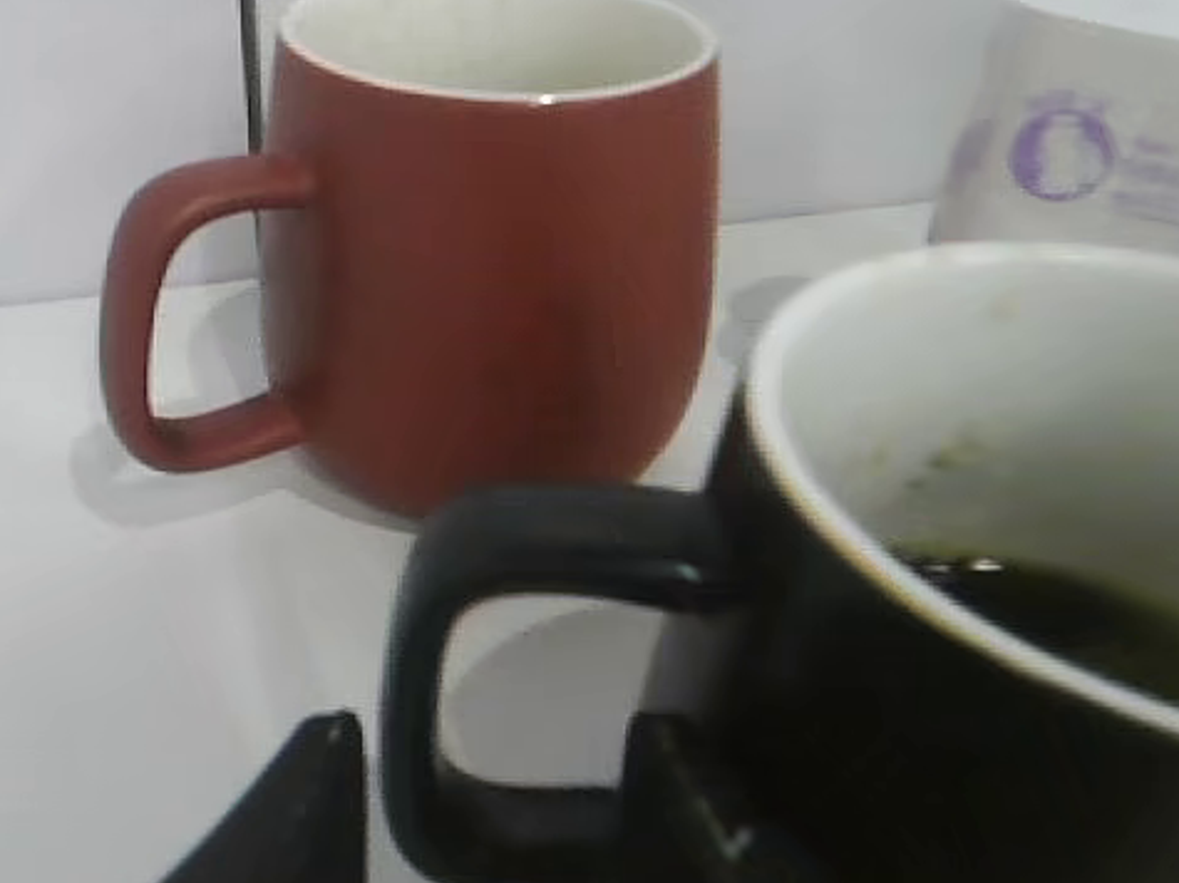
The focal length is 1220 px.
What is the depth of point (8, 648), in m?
0.20
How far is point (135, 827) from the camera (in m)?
0.17
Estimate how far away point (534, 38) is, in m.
0.25
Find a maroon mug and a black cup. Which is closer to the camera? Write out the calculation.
Maroon mug: pixel (467, 229), depth ≈ 19.6 cm
Black cup: pixel (961, 740), depth ≈ 9.0 cm
Compare the depths: 9.0 < 19.6
Answer: black cup
